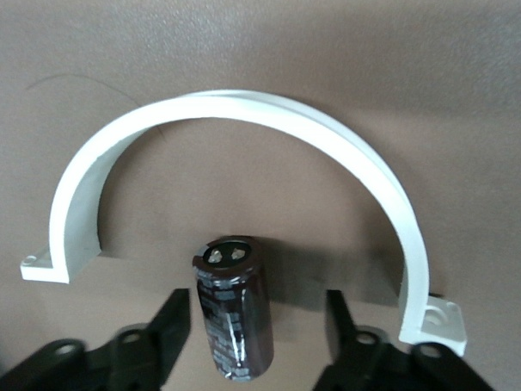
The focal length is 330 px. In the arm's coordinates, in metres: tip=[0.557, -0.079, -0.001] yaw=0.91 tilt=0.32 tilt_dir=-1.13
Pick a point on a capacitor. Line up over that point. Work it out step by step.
Capacitor: at (232, 304)
Where the gripper would land: (256, 315)
Gap right in the picture ≈ -0.005 m
Gap up in the picture ≈ 0.026 m
Picture right, in the arm's axes = (cos(yaw), sin(yaw)) = (cos(0.91), sin(0.91)) = (0.614, 0.790)
Picture up, in the arm's axes = (-sin(yaw), cos(yaw)) = (-0.790, 0.614)
Move = gap right * picture right + gap up * picture up = -0.005 * (0.614, 0.790) + 0.026 * (-0.790, 0.614) = (-0.024, 0.012) m
Goal = tip + move = (0.557, -0.079) + (-0.024, 0.012) = (0.533, -0.067) m
Length of the move = sqrt((-0.024)^2 + 0.012^2) = 0.027 m
Lined up already (within 0.02 m)? 0.027 >= 0.02, so no
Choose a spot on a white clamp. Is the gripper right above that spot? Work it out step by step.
White clamp: at (258, 118)
Where the gripper would land: (256, 315)
Gap right in the picture ≈ 0.009 m
Gap up in the picture ≈ 0.101 m
Picture right, in the arm's axes = (cos(yaw), sin(yaw)) = (cos(0.91), sin(0.91)) = (0.614, 0.790)
Picture up, in the arm's axes = (-sin(yaw), cos(yaw)) = (-0.790, 0.614)
Move = gap right * picture right + gap up * picture up = 0.009 * (0.614, 0.790) + 0.101 * (-0.790, 0.614) = (-0.074, 0.069) m
Goal = tip + move = (0.557, -0.079) + (-0.074, 0.069) = (0.483, -0.010) m
Length of the move = sqrt((-0.074)^2 + 0.069^2) = 0.101 m
Lined up (within 0.02 m)? 0.101 >= 0.02, so no
